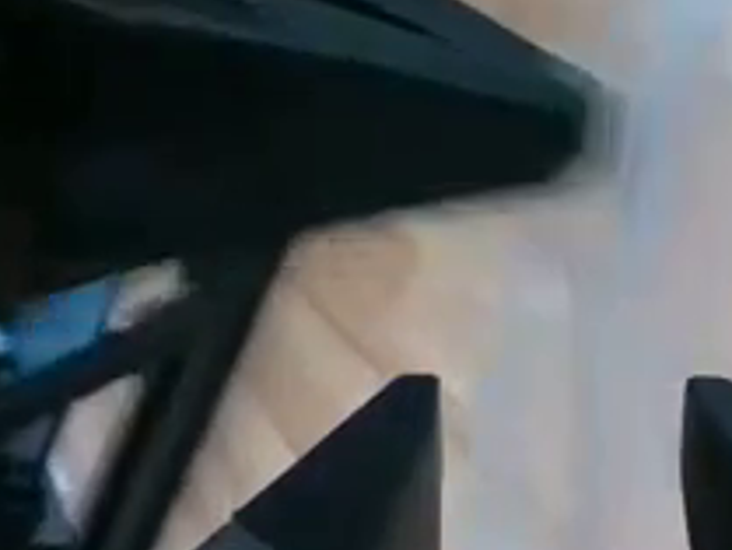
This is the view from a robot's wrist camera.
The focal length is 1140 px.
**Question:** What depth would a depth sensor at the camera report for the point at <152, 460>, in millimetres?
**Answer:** 684 millimeters.

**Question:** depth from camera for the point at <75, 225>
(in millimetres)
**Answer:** About 153 millimeters.

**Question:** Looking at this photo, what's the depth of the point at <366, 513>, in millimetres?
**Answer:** About 77 millimeters.

